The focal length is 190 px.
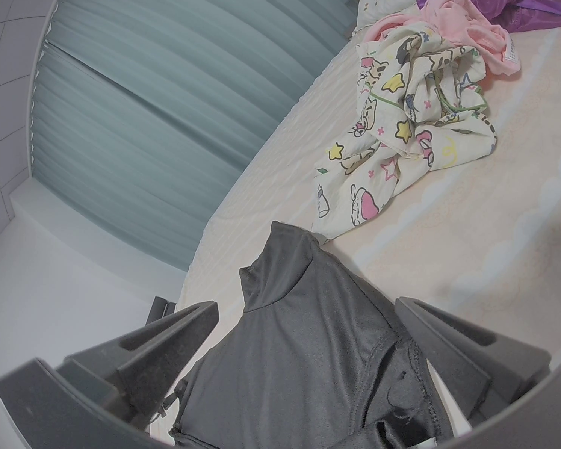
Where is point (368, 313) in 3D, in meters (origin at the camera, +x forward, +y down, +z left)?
(0.130, 0.068, -0.064)

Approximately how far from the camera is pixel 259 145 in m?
1.42

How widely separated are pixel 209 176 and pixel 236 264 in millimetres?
1331

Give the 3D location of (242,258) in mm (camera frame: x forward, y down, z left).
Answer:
(455, 80, 88)

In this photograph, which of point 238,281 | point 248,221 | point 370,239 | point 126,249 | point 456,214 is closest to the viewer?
point 456,214

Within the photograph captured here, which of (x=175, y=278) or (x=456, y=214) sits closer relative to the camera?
(x=456, y=214)

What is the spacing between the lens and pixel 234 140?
4.596 ft

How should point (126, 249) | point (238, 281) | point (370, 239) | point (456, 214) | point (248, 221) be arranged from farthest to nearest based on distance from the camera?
point (126, 249) > point (248, 221) > point (238, 281) > point (370, 239) > point (456, 214)

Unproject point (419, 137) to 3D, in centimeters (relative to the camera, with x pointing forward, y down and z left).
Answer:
(14.3, -8.0, -12.9)

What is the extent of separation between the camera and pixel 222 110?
1.25 m

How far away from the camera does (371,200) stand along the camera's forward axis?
0.17 m

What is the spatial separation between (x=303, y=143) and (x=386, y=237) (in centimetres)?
39.1

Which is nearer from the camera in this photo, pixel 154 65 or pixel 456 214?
pixel 456 214

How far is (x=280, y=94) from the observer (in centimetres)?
118.7

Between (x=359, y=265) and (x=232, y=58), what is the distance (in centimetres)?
147.0

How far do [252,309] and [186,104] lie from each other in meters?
1.50

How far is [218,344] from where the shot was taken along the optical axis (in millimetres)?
347

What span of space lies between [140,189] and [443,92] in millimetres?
2157

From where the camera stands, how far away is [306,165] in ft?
1.29

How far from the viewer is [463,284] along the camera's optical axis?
92 mm

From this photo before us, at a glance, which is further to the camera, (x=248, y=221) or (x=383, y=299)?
(x=248, y=221)

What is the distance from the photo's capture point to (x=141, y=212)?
1.81m

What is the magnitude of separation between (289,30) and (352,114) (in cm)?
119.8
